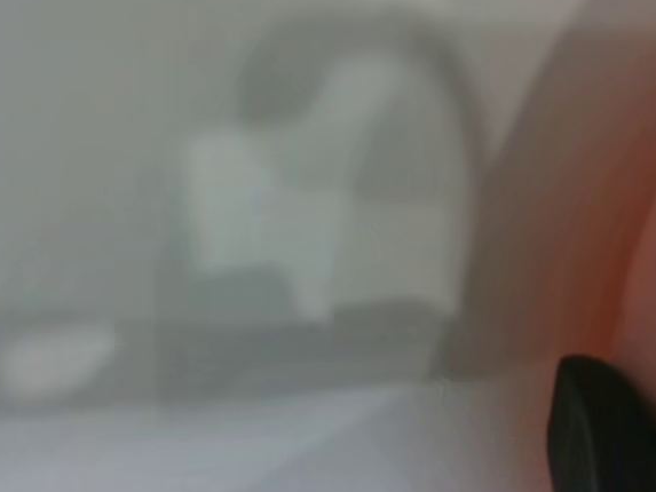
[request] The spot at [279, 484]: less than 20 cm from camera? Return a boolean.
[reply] true
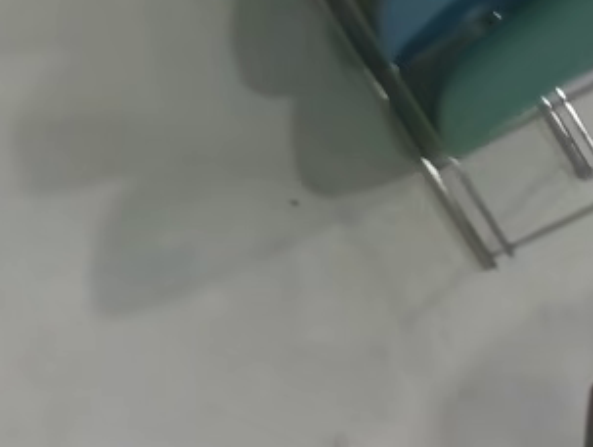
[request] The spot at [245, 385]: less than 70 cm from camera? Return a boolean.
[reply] true
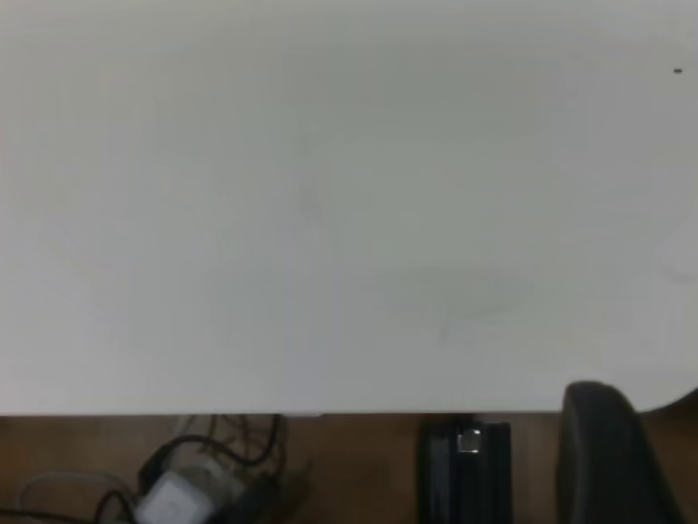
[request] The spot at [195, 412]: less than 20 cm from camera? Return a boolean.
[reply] false
